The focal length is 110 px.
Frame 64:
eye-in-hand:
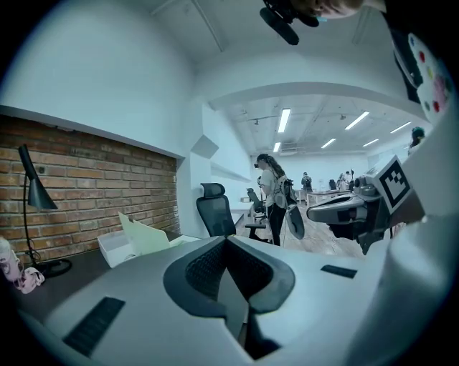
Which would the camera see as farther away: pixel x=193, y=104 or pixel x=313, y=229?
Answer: Pixel x=313, y=229
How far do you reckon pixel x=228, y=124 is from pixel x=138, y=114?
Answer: 2606 mm
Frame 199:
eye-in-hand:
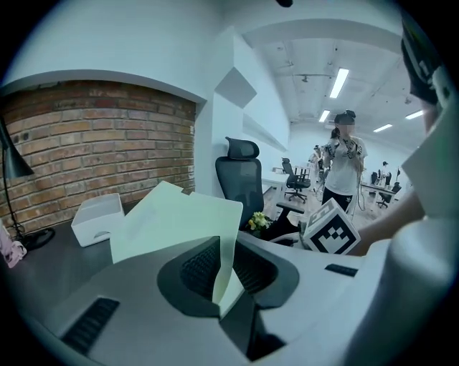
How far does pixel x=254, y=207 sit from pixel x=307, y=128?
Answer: 5234 mm
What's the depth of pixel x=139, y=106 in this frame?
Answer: 441 mm
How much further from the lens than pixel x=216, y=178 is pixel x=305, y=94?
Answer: 1605 mm
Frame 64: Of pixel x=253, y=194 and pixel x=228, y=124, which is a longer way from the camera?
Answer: Pixel x=253, y=194
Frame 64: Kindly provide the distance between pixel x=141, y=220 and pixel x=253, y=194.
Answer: 3224 mm
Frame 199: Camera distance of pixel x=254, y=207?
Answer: 924 mm
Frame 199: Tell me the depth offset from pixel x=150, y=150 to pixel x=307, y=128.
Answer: 3380 mm
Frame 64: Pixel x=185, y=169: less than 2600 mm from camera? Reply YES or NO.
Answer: YES
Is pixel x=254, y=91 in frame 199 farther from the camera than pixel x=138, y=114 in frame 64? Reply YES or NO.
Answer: YES
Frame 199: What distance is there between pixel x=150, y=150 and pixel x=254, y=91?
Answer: 970 mm
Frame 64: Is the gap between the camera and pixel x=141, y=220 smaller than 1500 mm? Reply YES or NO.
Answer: YES
